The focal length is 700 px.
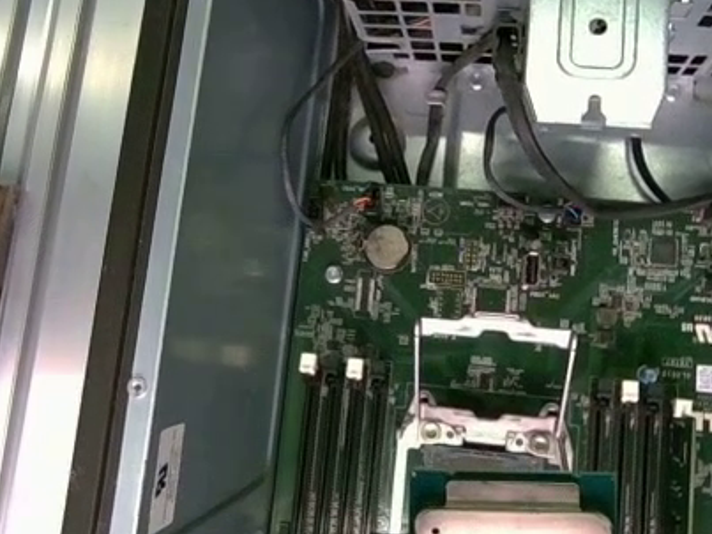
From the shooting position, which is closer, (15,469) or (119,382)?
(119,382)

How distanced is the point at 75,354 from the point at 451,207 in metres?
0.205

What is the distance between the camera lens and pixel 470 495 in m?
0.157

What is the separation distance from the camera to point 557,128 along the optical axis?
23.6 centimetres

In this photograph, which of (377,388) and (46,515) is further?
(46,515)

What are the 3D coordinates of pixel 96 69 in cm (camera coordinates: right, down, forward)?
(-13.9, -10.6, 37.8)

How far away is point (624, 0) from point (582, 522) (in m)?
0.174

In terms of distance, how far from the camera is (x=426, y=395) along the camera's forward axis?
311 mm

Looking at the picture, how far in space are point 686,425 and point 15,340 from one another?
32.5 cm

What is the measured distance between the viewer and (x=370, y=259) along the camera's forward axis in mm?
317

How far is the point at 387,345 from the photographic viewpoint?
1.043 feet

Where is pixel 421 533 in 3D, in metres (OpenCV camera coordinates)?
(0.014, 0.056, 0.151)

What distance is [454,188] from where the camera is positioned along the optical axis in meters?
0.318

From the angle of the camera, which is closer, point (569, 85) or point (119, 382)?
point (119, 382)

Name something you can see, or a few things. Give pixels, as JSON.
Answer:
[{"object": "cpu cover", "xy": [458, 328]}]

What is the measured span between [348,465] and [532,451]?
0.080m

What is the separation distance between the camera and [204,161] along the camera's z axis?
0.199 metres

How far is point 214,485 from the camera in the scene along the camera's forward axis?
25.7cm
